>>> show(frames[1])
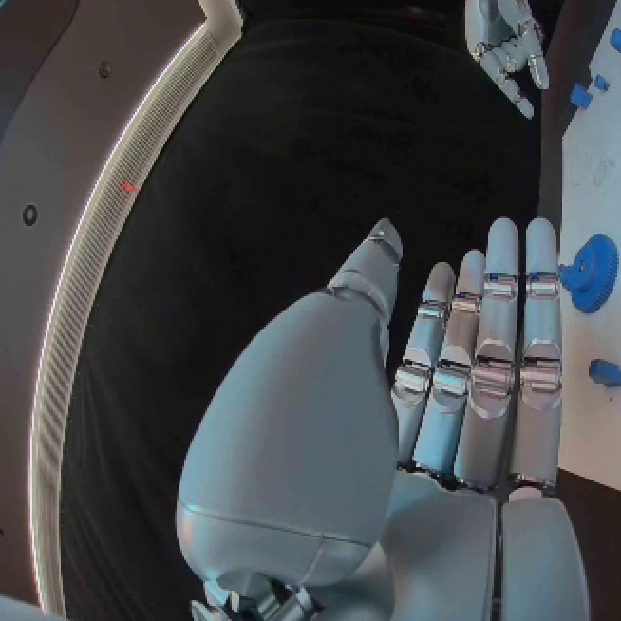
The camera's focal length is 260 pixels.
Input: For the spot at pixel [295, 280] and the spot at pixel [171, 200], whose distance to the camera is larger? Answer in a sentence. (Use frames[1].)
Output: Between the spot at pixel [295, 280] and the spot at pixel [171, 200], the one lying at greater depth is the spot at pixel [171, 200].
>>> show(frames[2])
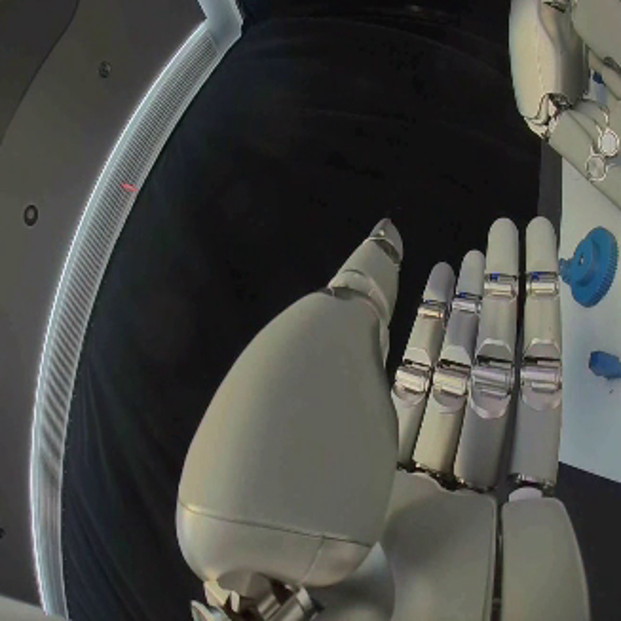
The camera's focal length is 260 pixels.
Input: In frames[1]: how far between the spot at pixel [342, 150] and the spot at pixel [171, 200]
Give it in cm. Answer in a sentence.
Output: Going straight from the spot at pixel [342, 150] to the spot at pixel [171, 200] covers 59.1 cm.
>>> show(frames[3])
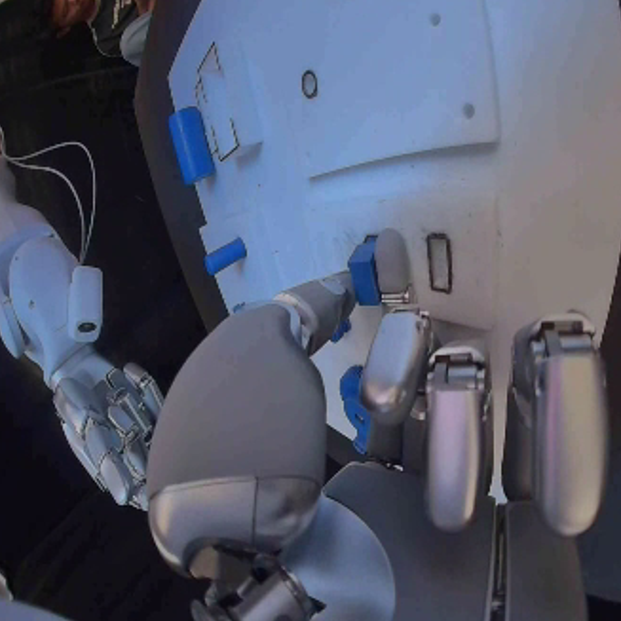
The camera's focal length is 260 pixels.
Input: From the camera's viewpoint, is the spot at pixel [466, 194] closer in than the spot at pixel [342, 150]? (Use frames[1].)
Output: Yes
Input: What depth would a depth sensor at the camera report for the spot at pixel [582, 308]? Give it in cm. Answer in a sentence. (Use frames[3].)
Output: The spot at pixel [582, 308] lies at roughly 7.0 cm from the camera.
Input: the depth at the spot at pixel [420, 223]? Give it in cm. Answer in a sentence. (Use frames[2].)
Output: From the lens, the spot at pixel [420, 223] is about 53.4 cm away.
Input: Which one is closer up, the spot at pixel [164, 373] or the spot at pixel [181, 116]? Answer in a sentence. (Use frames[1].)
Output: Looking at the spot at pixel [164, 373] and the spot at pixel [181, 116], what sits nearer the lens is the spot at pixel [164, 373].
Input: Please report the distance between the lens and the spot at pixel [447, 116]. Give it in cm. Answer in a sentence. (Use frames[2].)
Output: The spot at pixel [447, 116] lies at roughly 56.8 cm from the camera.
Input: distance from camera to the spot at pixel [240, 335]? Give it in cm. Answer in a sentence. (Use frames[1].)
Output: From where the picture was taken, the spot at pixel [240, 335] is about 60.4 cm away.
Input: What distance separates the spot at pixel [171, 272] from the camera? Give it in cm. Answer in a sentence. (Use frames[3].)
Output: The spot at pixel [171, 272] appears at a camera distance of 89.8 cm.
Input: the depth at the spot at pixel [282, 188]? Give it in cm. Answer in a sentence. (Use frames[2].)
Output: The z-distance from the camera to the spot at pixel [282, 188] is 66.3 cm.
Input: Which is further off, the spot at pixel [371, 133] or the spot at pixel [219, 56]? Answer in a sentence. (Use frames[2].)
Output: Ranking the spot at pixel [371, 133] and the spot at pixel [219, 56] by depth, the farther comes out as the spot at pixel [219, 56].
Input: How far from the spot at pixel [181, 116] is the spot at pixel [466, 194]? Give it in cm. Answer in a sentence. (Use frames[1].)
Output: The segment joining the spot at pixel [466, 194] and the spot at pixel [181, 116] has a length of 115.6 cm.
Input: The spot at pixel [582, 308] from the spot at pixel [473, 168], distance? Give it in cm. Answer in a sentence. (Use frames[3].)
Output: distance from the spot at pixel [582, 308] to the spot at pixel [473, 168] is roughly 7.0 cm
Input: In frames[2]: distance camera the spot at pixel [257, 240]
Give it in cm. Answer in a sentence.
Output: The camera is separated from the spot at pixel [257, 240] by 64.8 cm.
